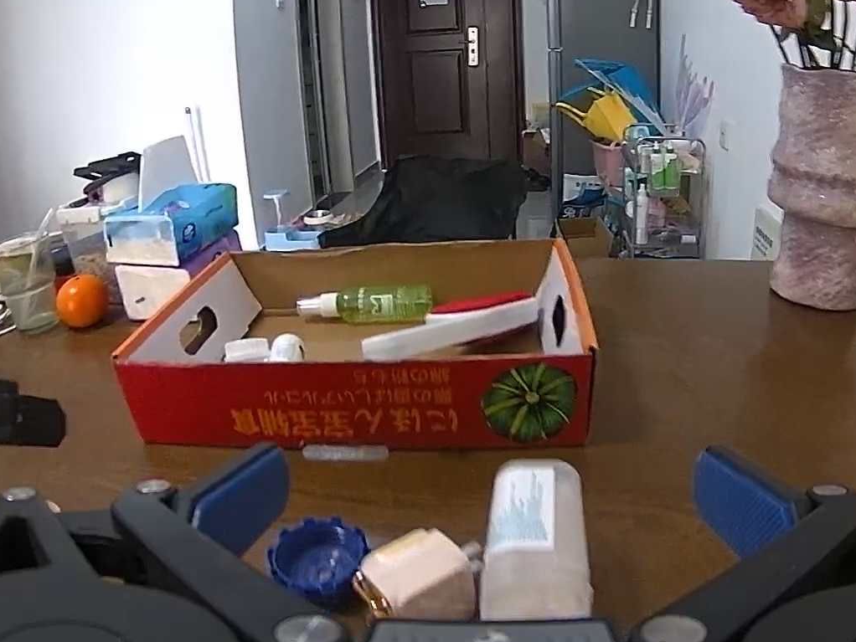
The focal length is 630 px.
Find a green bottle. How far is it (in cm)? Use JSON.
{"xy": [405, 300], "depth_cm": 57.1}
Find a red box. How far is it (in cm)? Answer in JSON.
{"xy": [433, 403], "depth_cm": 38.3}
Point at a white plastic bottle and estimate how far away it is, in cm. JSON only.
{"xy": [535, 557], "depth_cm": 23.1}
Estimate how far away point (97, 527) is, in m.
0.074
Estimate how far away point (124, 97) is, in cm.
266.5
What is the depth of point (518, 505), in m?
0.261
